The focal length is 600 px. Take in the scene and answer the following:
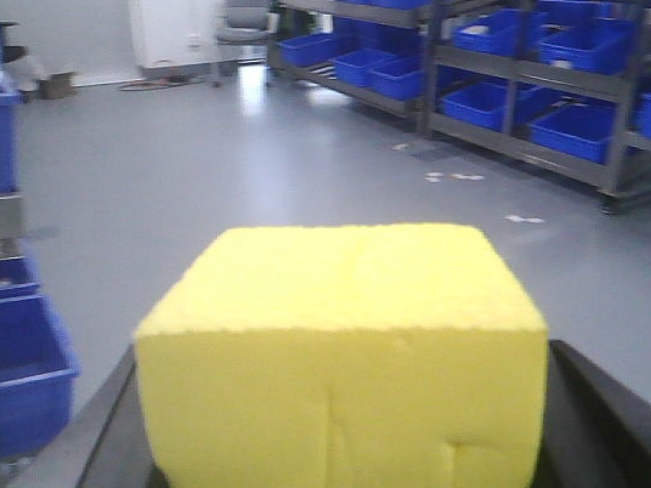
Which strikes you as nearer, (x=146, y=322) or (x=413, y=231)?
(x=146, y=322)

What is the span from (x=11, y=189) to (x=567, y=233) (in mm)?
2027

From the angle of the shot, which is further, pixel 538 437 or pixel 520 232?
pixel 520 232

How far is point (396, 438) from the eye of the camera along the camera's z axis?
8.1 centimetres

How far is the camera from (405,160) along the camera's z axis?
318.1cm

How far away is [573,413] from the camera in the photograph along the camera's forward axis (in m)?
0.092

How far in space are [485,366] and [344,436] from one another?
21 millimetres

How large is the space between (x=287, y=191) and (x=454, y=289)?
9.120ft

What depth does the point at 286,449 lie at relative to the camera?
3.19 inches

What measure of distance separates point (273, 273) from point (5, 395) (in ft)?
4.318

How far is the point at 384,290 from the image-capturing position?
0.274ft

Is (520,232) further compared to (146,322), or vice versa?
(520,232)

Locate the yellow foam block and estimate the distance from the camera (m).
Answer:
(343, 351), 0.076 m

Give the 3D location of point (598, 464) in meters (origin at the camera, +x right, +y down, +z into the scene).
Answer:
(0.037, 0.030, 0.082)

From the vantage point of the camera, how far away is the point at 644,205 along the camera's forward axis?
2576mm

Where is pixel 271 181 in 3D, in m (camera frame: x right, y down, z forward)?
(-0.268, -0.312, 2.976)

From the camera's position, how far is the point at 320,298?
0.269ft

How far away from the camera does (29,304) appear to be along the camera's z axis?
1.466 meters
